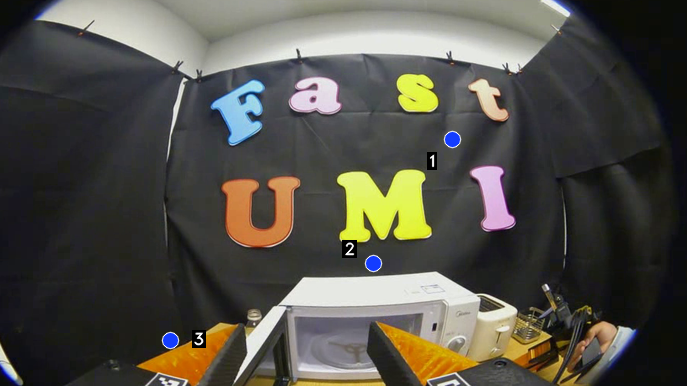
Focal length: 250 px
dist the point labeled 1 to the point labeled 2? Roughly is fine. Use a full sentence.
The distance separating the point labeled 1 and the point labeled 2 is roughly 67 cm.
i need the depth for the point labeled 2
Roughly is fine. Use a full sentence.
The camera sees the point labeled 2 at a depth of 85 cm.
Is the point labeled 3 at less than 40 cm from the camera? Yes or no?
no
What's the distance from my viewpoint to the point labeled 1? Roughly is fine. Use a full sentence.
The point labeled 1 is at a depth of 96 cm.
